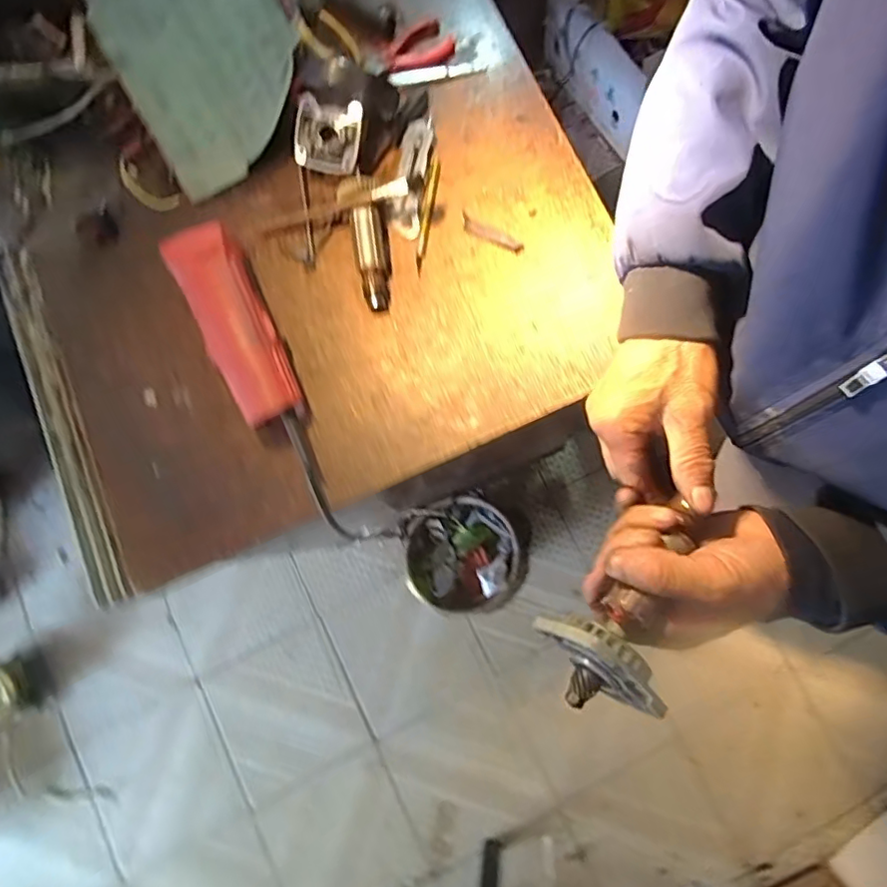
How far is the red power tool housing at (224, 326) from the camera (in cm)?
55.5
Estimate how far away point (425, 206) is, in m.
0.614
